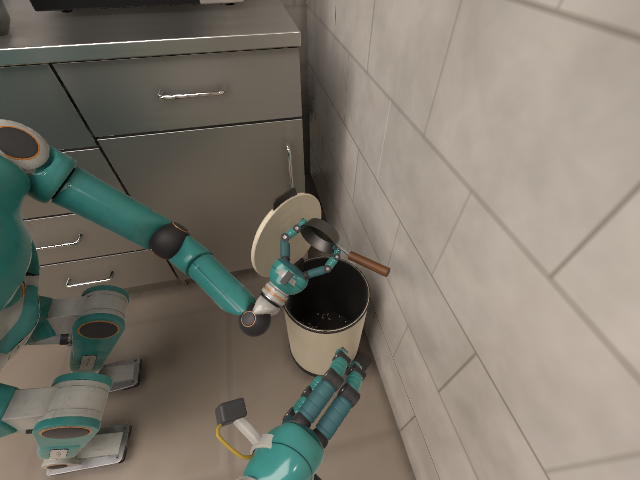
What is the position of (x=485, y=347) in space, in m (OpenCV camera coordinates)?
(0.242, 0.157, 0.442)

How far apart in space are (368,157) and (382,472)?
34.23 inches

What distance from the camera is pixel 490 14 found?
0.338m

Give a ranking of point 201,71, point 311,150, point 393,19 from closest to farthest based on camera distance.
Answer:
point 393,19 → point 201,71 → point 311,150

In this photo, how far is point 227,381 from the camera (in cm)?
100.6

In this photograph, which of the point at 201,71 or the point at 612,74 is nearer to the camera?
the point at 612,74

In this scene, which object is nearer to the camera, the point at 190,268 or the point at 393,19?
the point at 393,19

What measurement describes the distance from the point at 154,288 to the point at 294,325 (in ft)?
2.472

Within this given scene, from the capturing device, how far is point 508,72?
327mm

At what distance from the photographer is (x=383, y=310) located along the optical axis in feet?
2.869

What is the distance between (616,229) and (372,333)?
85.0cm

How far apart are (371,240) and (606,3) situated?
67.7 cm

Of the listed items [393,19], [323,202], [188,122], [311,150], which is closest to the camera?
[393,19]

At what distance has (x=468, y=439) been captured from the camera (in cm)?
53.0

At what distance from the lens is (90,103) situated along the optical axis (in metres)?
0.684

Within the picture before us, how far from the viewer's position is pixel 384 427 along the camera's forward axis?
918 mm

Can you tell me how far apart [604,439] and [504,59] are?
0.395m

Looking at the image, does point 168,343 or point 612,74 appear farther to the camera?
point 168,343

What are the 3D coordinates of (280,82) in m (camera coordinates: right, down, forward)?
(-0.097, -0.386, 0.740)

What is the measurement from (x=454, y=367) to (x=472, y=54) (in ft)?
1.598

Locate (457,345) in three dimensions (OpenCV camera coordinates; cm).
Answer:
(23.5, 18.0, 51.6)

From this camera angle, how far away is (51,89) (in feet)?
2.130

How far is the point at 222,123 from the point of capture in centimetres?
78.2
